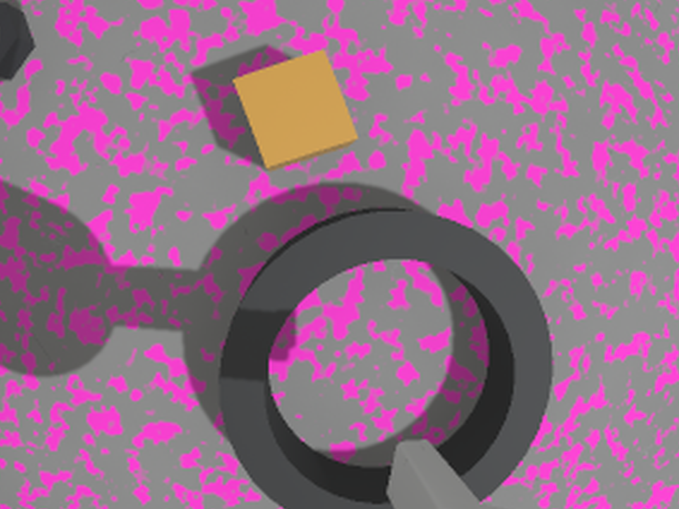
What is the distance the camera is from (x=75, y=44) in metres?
0.15

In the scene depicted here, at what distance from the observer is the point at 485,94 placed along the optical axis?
0.17 metres

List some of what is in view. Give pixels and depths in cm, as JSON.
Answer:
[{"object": "cube", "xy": [296, 111], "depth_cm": 13.8}]

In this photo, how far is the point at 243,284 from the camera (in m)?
0.17

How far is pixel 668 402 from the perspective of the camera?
0.19 metres

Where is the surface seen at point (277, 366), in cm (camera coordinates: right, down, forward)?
(-2.0, 3.7, 17.1)

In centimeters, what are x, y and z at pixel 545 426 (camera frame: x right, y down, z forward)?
(8.0, 5.9, 18.3)

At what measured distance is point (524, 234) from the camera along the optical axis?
0.17m

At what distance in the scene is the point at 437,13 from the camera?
163 millimetres

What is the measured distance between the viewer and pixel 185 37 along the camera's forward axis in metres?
0.16

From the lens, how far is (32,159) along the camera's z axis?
0.511ft
